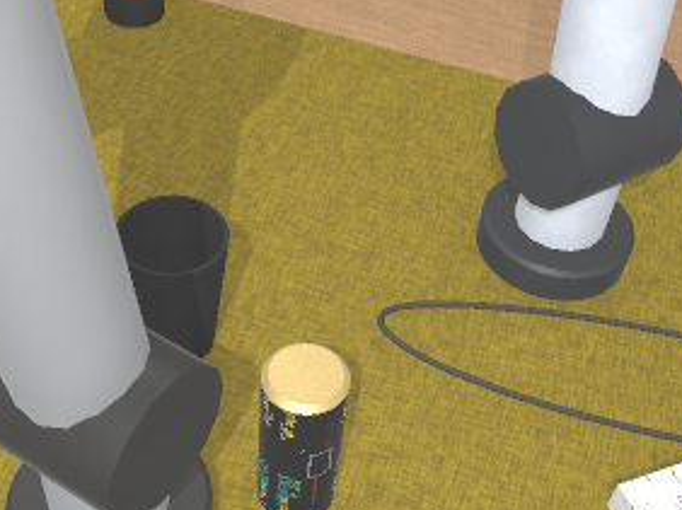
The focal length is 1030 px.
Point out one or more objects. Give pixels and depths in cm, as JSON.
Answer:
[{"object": "can", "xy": [301, 431], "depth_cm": 59.6}]

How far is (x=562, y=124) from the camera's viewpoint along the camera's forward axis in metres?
0.734

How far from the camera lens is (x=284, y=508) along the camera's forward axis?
2.172 ft

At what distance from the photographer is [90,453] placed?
513mm

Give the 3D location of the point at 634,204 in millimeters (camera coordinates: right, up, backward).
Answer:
(268, 46, -933)

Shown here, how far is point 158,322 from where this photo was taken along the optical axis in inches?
28.35

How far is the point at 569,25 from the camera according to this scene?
719 mm

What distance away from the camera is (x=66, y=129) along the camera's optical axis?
0.386m

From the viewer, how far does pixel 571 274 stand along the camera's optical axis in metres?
0.817

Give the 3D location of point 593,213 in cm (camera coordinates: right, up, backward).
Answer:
(19.9, 3.2, -80.7)

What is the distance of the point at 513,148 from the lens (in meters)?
0.793
